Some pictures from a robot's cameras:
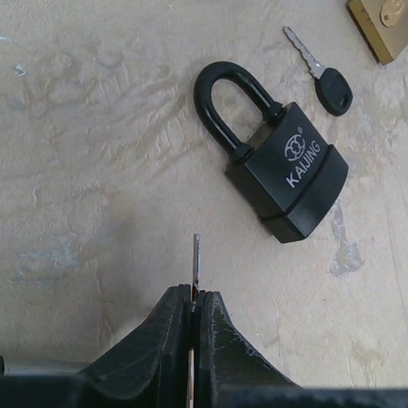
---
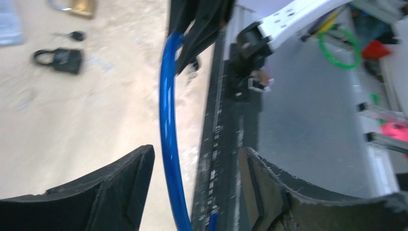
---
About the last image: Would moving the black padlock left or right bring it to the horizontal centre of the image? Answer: right
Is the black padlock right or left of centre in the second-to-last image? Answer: right
